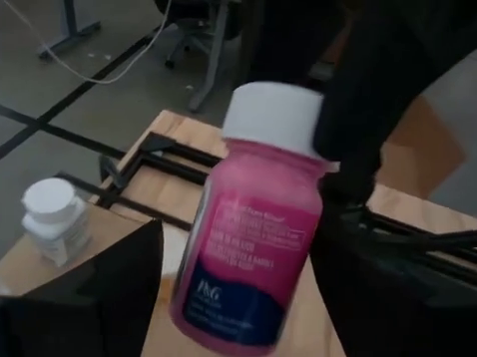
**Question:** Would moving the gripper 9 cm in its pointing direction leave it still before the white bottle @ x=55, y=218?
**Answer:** yes

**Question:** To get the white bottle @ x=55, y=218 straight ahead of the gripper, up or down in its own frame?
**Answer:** down

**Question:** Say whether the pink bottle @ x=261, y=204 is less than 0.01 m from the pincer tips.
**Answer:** no

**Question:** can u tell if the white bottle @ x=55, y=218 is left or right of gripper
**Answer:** left

